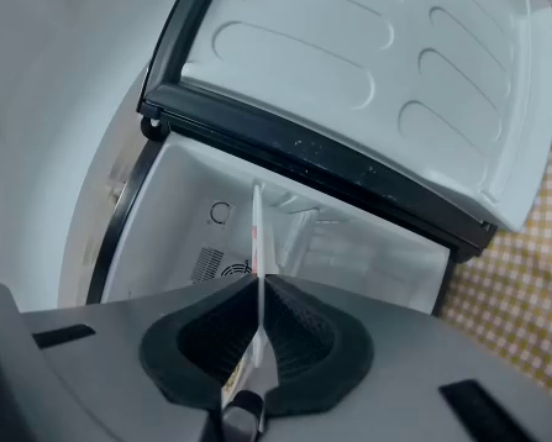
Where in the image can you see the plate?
(257, 233)

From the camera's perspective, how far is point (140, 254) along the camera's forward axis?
0.212 m

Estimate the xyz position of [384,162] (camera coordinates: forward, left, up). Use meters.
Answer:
(0.148, -0.097, 0.048)

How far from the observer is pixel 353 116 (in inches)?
5.11

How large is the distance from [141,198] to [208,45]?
6.62 inches

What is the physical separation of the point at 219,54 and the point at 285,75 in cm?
5.9

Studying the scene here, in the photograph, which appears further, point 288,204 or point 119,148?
point 119,148

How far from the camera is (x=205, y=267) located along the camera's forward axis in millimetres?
388

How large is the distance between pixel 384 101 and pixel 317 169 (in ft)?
0.273

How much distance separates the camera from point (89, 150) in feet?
2.708

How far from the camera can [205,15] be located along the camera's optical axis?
0.095 metres

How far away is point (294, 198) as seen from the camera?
8.90 inches

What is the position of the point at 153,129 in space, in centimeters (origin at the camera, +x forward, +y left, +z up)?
(16.5, 13.6, 9.8)

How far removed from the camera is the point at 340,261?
0.422 metres

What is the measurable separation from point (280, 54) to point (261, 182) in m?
0.131

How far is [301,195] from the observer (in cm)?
20.7

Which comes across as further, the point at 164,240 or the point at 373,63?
the point at 164,240

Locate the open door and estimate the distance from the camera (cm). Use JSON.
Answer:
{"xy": [383, 35], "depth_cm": 10.0}

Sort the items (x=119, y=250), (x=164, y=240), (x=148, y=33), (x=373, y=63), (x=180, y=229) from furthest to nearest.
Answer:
(x=148, y=33) → (x=180, y=229) → (x=164, y=240) → (x=119, y=250) → (x=373, y=63)
